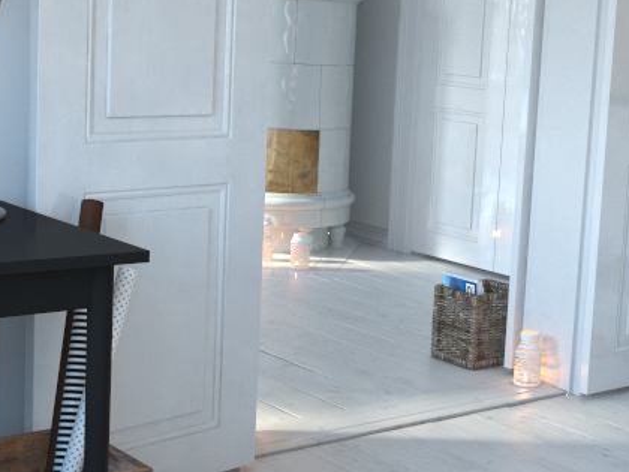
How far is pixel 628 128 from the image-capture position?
13.7 feet

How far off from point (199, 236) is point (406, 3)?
12.1 feet

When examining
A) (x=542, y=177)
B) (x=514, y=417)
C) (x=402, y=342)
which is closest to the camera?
(x=514, y=417)

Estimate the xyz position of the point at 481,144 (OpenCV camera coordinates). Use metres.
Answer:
(0.80, -0.44, 6.34)

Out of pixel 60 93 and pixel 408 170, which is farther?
pixel 408 170

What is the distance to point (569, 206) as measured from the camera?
14.1 ft

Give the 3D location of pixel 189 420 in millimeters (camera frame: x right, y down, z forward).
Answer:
(-307, 457, 3369)

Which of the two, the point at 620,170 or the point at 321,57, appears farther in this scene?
the point at 321,57

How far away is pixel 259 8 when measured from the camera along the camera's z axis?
3.31 m

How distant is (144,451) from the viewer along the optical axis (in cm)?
327

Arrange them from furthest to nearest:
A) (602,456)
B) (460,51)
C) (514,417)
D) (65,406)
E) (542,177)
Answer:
(460,51) > (542,177) > (514,417) > (602,456) > (65,406)

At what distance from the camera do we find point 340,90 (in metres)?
6.60

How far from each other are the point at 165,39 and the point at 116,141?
0.27m

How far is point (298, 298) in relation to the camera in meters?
5.66

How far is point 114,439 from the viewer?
3214 mm

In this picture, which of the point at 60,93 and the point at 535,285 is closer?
the point at 60,93

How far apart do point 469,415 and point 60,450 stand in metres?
1.60

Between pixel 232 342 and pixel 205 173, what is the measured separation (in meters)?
0.45

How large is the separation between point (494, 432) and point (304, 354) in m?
1.00

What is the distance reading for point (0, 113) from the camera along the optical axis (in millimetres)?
3064

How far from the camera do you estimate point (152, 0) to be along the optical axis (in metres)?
3.09

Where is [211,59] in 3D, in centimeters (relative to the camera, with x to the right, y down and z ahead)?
(-24, -43, 323)

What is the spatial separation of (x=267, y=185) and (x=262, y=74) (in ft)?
10.5
